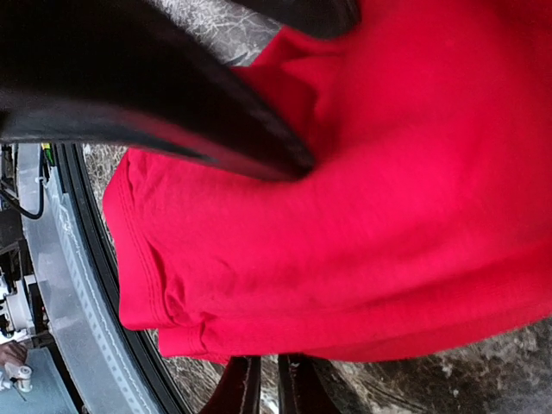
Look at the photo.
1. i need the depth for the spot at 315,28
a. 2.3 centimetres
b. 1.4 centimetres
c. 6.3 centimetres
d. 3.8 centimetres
c
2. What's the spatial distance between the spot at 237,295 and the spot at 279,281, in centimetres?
1.3 centimetres
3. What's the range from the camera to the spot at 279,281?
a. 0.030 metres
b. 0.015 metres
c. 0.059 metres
c
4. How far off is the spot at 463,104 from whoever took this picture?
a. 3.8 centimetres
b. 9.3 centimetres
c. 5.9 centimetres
a
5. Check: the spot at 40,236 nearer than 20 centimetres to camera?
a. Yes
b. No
b
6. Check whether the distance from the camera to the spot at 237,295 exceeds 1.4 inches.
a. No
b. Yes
b
